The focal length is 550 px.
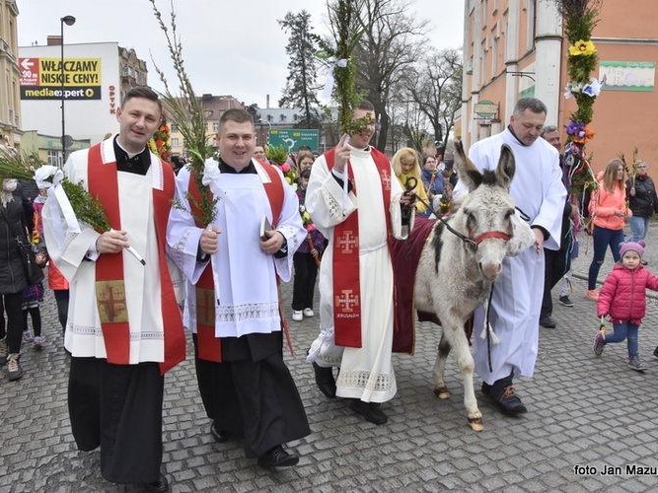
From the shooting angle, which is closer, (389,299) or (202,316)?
(202,316)

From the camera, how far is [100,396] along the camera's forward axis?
3.17 meters

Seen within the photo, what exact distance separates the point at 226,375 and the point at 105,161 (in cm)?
154

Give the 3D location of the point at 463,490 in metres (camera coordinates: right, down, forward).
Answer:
(0.79, 1.44, 3.20)

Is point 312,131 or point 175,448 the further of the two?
point 312,131

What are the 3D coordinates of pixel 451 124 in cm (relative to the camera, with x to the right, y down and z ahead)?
(1122, -1117, 4986)

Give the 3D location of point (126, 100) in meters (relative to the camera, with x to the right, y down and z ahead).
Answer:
(-1.16, -0.84, 3.16)

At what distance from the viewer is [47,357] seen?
5843 mm

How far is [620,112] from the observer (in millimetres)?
17322

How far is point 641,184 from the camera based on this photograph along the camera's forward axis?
31.9 ft

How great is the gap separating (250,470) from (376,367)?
115cm

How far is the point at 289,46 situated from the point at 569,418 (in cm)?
3509

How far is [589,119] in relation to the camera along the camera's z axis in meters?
6.43

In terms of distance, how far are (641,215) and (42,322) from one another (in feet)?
32.0

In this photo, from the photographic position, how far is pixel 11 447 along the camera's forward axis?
383 centimetres

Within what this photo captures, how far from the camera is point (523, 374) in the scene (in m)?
4.22

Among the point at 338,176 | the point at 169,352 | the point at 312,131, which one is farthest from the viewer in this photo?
the point at 312,131

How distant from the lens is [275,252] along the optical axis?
11.2 ft

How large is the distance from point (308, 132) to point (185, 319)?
2220 cm

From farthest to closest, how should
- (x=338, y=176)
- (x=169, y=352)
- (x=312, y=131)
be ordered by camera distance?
(x=312, y=131) → (x=338, y=176) → (x=169, y=352)

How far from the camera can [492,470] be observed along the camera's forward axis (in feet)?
11.2

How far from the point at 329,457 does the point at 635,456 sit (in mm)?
2025
